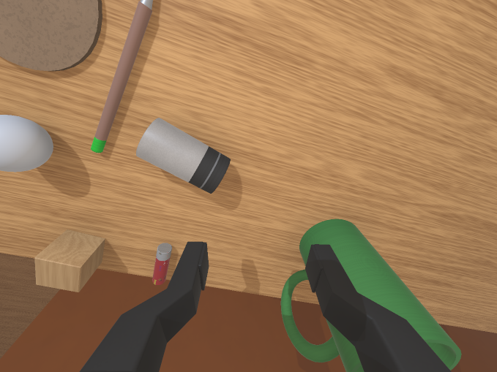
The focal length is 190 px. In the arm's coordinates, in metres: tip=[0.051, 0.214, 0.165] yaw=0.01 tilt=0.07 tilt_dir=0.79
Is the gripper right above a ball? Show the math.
Ball: pixel (14, 143)
Going straight down, the gripper lands at: (249, 191)
Gap right in the picture ≈ -0.157 m
Gap up in the picture ≈ 0.054 m
Picture right, in the arm's axes = (cos(yaw), sin(yaw)) = (cos(0.01), sin(0.01)) = (1.000, 0.010)
Picture up, in the arm's axes = (-sin(yaw), cos(yaw)) = (-0.010, 1.000)
Move = gap right · picture right + gap up · picture up = -0.157 · (1.000, 0.010) + 0.054 · (-0.010, 1.000) = (-0.158, 0.052) m
Goal = tip + move = (0.051, 0.214) + (-0.158, 0.052) = (-0.107, 0.266) m
Distance to move = √((-0.158)² + 0.052²) = 0.166 m
Lined up (within 0.02 m)? 0.166 ≥ 0.02, so no
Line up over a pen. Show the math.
Pen: pixel (124, 68)
Going straight down, the gripper lands at: (249, 191)
Gap right in the picture ≈ -0.091 m
Gap up in the picture ≈ 0.100 m
Picture right, in the arm's axes = (cos(yaw), sin(yaw)) = (cos(0.01), sin(0.01)) = (1.000, 0.010)
Picture up, in the arm's axes = (-sin(yaw), cos(yaw)) = (-0.010, 1.000)
Move = gap right · picture right + gap up · picture up = -0.091 · (1.000, 0.010) + 0.100 · (-0.010, 1.000) = (-0.092, 0.099) m
Goal = tip + move = (0.051, 0.214) + (-0.092, 0.099) = (-0.041, 0.313) m
Distance to move = √((-0.092)² + 0.099²) = 0.135 m
Lined up before moving (within 0.02 m)? 0.135 ≥ 0.02, so no
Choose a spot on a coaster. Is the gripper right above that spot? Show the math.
Coaster: pixel (42, 20)
Going straight down, the gripper lands at: (249, 191)
Gap right in the picture ≈ -0.137 m
Gap up in the picture ≈ 0.125 m
Picture right, in the arm's axes = (cos(yaw), sin(yaw)) = (cos(0.01), sin(0.01)) = (1.000, 0.010)
Picture up, in the arm's axes = (-sin(yaw), cos(yaw)) = (-0.010, 1.000)
Move = gap right · picture right + gap up · picture up = -0.137 · (1.000, 0.010) + 0.125 · (-0.010, 1.000) = (-0.138, 0.124) m
Goal = tip + move = (0.051, 0.214) + (-0.138, 0.124) = (-0.087, 0.338) m
Distance to move = √((-0.138)² + 0.124²) = 0.186 m
Lined up (within 0.02 m)? 0.186 ≥ 0.02, so no
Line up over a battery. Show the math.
Battery: pixel (182, 156)
Going straight down, the gripper lands at: (249, 191)
Gap right in the picture ≈ -0.052 m
Gap up in the picture ≈ 0.047 m
Picture right, in the arm's axes = (cos(yaw), sin(yaw)) = (cos(0.01), sin(0.01)) = (1.000, 0.010)
Picture up, in the arm's axes = (-sin(yaw), cos(yaw)) = (-0.010, 1.000)
Move = gap right · picture right + gap up · picture up = -0.052 · (1.000, 0.010) + 0.047 · (-0.010, 1.000) = (-0.052, 0.046) m
Goal = tip + move = (0.051, 0.214) + (-0.052, 0.046) = (-0.001, 0.260) m
Distance to move = √((-0.052)² + 0.046²) = 0.069 m
Lined up before moving (within 0.02 m)? 0.069 ≥ 0.02, so no
